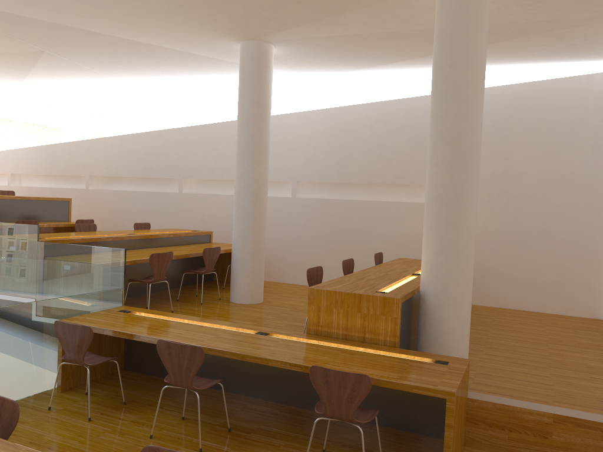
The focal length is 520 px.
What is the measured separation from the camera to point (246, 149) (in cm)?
646

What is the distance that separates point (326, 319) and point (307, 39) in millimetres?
3601

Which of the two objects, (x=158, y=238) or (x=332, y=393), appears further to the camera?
(x=158, y=238)

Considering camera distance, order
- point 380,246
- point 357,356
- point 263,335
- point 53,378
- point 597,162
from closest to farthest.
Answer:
point 357,356, point 263,335, point 53,378, point 597,162, point 380,246

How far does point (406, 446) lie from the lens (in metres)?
3.65

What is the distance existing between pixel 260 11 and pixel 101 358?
145 inches

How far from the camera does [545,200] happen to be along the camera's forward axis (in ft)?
22.4

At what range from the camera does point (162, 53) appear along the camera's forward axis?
7.50 m

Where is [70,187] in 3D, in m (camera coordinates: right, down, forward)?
(-4.67, -0.78, 10.56)

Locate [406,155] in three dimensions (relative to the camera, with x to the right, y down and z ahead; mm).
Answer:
(1515, -1020, 7568)

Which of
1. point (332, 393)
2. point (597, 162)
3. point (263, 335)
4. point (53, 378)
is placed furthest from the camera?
point (597, 162)

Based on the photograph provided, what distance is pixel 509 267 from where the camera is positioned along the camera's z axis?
23.1ft

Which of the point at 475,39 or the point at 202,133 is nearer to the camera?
the point at 475,39

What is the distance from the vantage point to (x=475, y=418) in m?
3.72

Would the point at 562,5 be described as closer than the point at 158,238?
Yes

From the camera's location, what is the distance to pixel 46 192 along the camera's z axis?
1053 centimetres

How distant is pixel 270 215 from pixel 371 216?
170cm

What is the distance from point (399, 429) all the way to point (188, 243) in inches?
185

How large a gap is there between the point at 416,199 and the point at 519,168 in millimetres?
1484

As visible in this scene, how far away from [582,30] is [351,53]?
262 cm

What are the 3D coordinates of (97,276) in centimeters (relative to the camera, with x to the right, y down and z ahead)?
(-200, 49, 512)

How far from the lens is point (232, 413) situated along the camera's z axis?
13.4ft

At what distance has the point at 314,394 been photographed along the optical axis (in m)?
4.19
